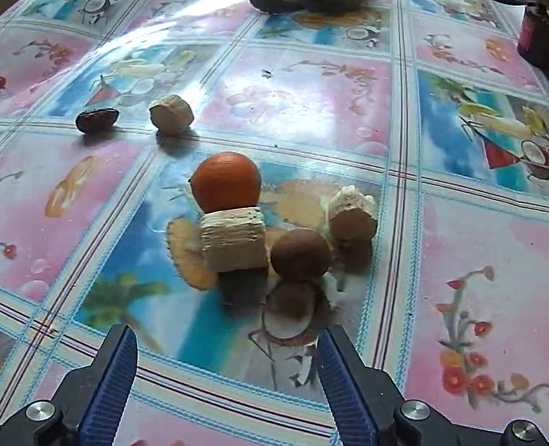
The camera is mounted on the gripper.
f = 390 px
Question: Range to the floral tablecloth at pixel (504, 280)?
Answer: 17.4 centimetres

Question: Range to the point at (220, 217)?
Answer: 17.0 centimetres

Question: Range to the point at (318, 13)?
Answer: 38.0 centimetres

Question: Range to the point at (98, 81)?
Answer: 30.5 centimetres

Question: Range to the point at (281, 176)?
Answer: 22.0 centimetres

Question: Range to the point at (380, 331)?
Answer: 16.1 centimetres

